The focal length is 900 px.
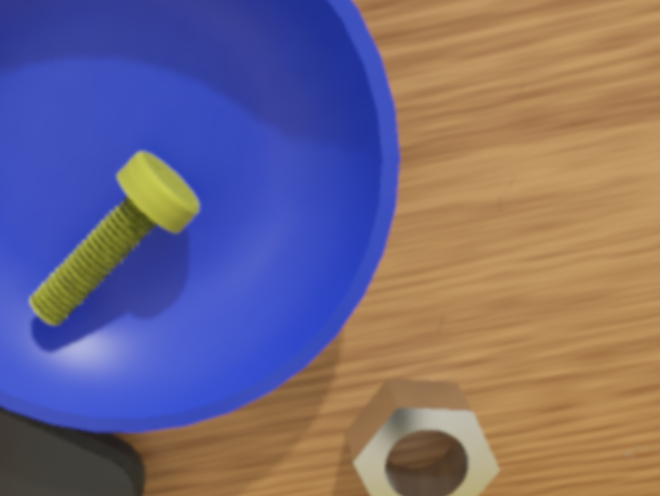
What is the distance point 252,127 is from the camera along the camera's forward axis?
0.553ft

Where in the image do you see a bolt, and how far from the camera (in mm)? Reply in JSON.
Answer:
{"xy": [117, 235], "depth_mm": 158}

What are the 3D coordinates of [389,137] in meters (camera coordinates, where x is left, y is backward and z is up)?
(-0.010, -0.153, 0.018)

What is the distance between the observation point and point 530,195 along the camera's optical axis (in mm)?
182

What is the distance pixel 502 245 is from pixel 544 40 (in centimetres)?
3.9

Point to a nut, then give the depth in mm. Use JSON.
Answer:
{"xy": [437, 479], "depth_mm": 192}

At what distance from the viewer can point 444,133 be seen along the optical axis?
0.176m

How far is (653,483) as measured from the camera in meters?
0.204

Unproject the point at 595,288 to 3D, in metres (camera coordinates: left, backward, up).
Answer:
(-0.053, -0.189, -0.008)

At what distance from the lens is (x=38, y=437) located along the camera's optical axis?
0.179 meters

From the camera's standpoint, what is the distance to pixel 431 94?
0.571 feet

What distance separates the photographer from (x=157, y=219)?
0.506 ft

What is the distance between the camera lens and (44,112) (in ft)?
0.538

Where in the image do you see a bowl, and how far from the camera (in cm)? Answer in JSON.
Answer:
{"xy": [34, 133], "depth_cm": 16.5}
